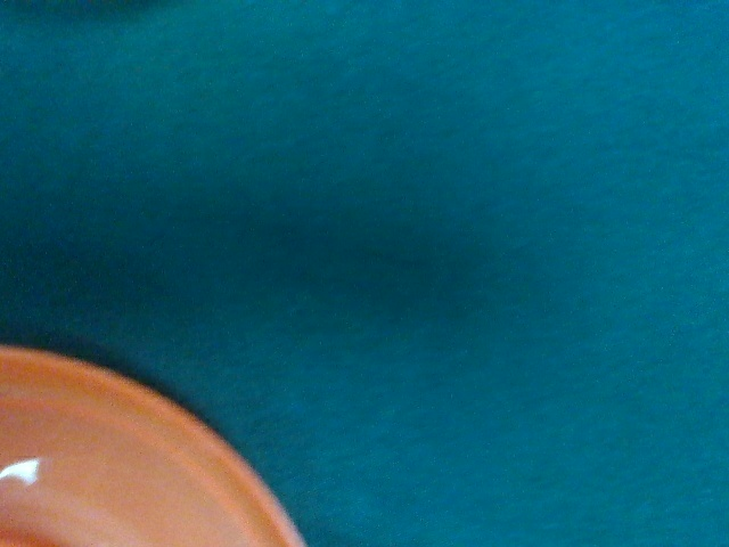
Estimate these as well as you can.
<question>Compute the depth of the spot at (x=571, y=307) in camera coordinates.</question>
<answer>Roughly 7.0 in</answer>
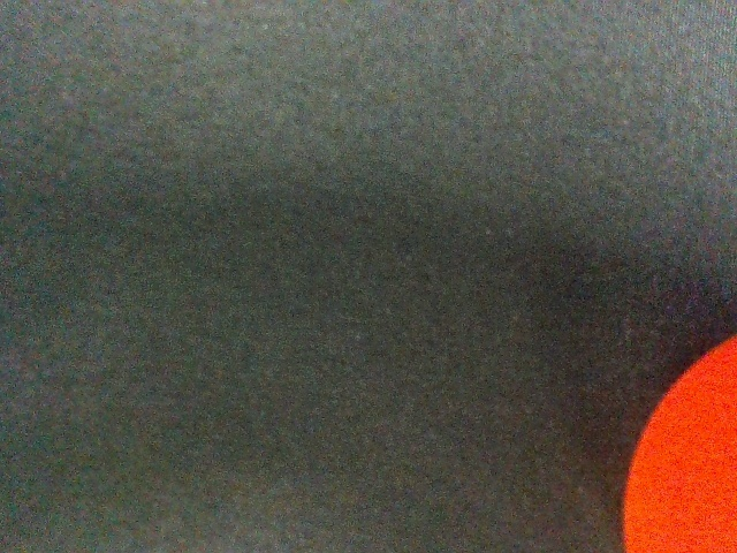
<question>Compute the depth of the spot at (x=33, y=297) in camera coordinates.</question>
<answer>Roughly 4.3 in</answer>
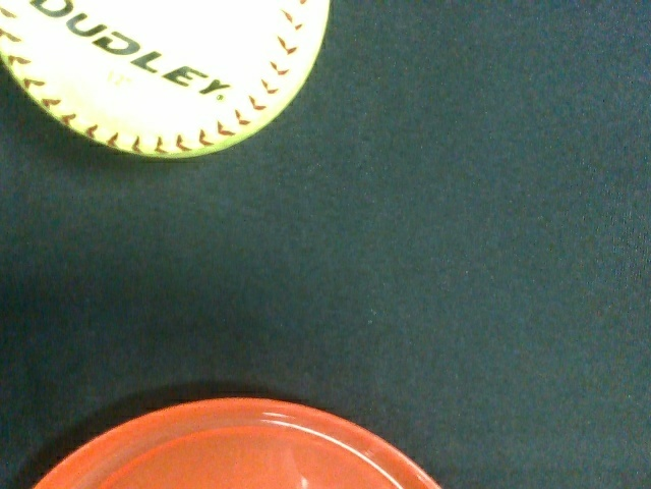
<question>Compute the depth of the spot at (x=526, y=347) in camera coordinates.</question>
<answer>Roughly 8.9 in</answer>
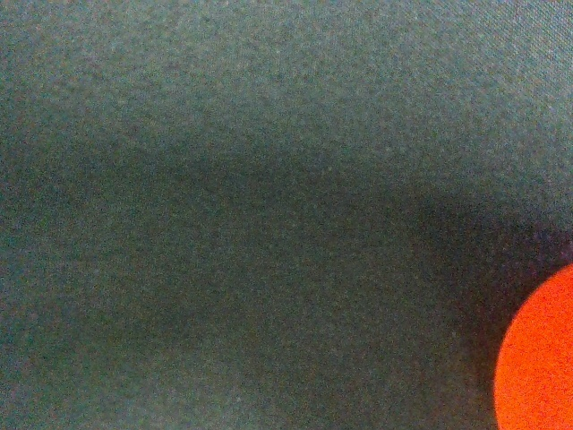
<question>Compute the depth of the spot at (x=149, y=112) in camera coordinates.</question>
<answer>Roughly 4.7 in</answer>
